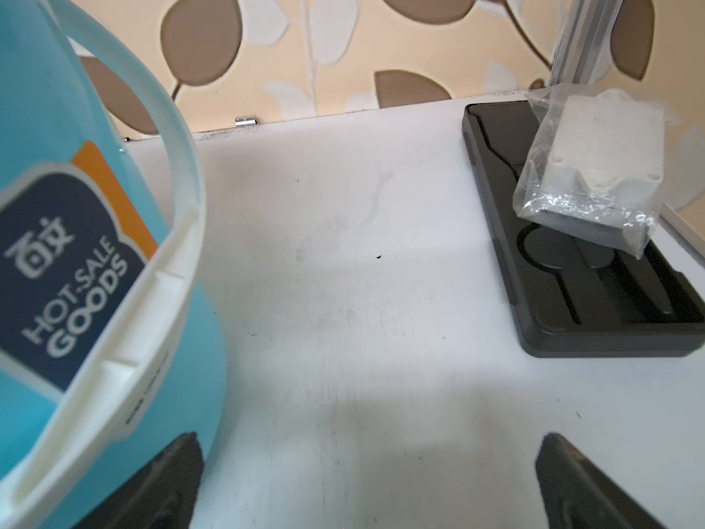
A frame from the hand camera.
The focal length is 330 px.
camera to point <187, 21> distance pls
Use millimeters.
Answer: 366 mm.
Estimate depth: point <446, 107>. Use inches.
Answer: The depth is 15.6 in.
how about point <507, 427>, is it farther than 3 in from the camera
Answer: yep
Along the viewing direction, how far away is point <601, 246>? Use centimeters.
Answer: 19.3 cm or so.
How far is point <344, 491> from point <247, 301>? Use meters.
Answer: Around 0.129 m, point to point.
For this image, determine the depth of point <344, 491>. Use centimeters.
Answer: Its depth is about 15.0 cm.
